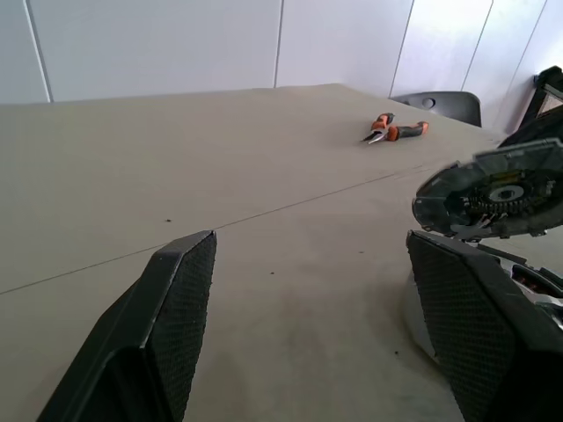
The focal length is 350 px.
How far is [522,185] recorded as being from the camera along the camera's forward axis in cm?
16.0

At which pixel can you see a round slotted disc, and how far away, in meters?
(493, 195), 0.169 meters

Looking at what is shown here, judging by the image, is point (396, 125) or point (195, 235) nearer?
point (195, 235)

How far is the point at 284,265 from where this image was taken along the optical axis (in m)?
0.230

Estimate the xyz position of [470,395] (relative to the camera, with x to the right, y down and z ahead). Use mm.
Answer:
(39, 39, 71)

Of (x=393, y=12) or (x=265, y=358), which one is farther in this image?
(x=393, y=12)

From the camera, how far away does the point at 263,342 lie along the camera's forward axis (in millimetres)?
177

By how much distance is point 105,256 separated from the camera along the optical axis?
22.0cm

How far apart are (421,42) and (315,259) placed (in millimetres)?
842

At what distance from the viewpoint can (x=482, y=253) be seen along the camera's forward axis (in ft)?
0.252

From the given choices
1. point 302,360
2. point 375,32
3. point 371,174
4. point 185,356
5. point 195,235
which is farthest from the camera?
point 375,32

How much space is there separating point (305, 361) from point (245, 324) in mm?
37

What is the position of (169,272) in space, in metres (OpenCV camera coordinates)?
(-0.023, 0.013, 0.071)

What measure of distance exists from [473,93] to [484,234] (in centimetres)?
109.9

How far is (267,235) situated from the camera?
0.258 meters

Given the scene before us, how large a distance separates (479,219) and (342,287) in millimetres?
87

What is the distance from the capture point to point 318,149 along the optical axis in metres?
0.422

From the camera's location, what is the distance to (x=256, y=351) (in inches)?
6.78
